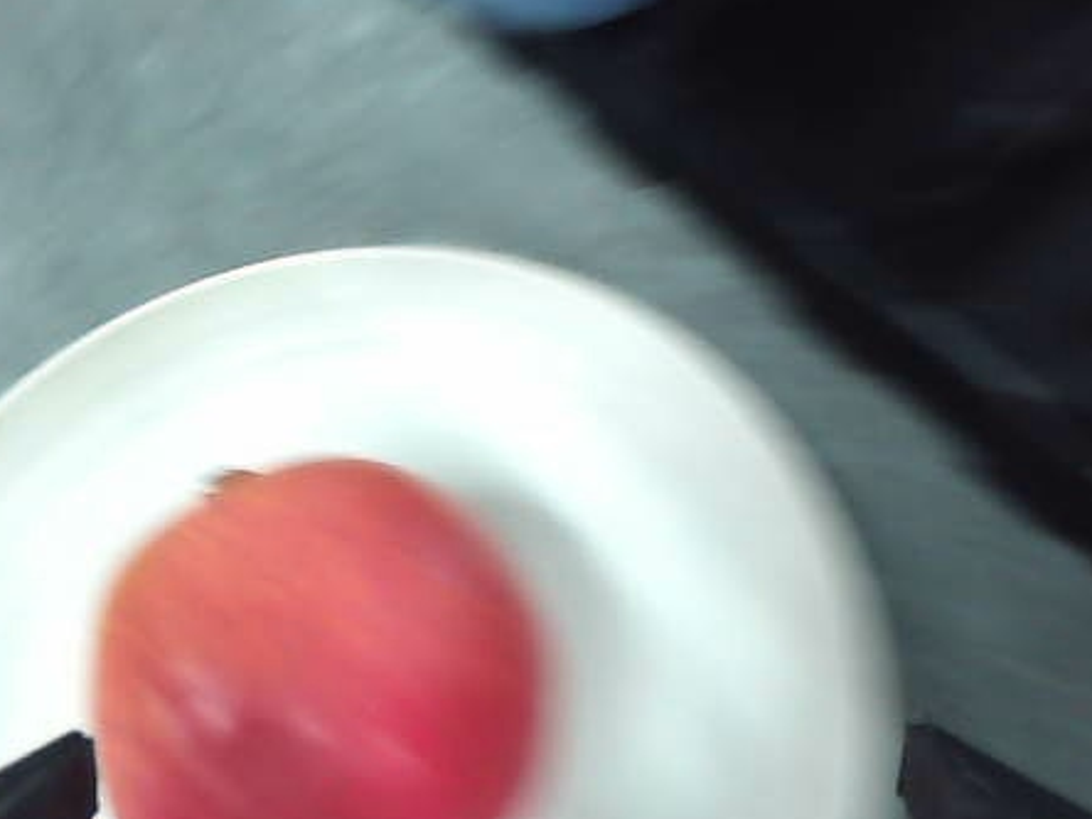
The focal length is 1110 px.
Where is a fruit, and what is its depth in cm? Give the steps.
Pixel: (318, 655)
Endpoints: (97, 694), (537, 694)
Size in pixels = 537 − 97 = 440 px
Actual size ≈ 6.7 cm
Distance from the camera = focal length × actual size / size in pixels = 1110 × 6.7 / 440 = 16.9 cm
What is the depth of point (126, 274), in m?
0.278
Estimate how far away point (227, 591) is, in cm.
16.1
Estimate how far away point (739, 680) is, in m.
0.218
